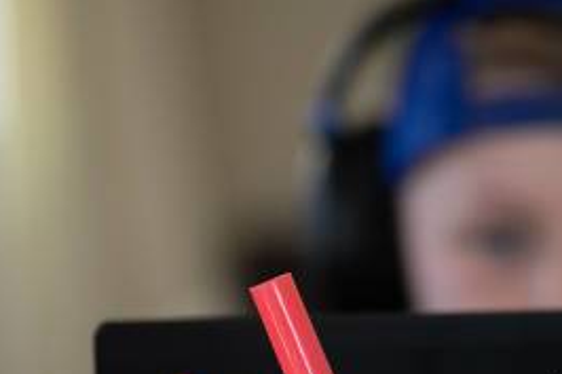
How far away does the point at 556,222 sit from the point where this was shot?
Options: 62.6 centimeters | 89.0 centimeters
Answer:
89.0 centimeters
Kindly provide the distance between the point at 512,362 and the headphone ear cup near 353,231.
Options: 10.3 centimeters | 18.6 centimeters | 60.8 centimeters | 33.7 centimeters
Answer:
33.7 centimeters
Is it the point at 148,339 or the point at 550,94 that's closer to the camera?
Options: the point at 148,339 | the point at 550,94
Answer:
the point at 148,339
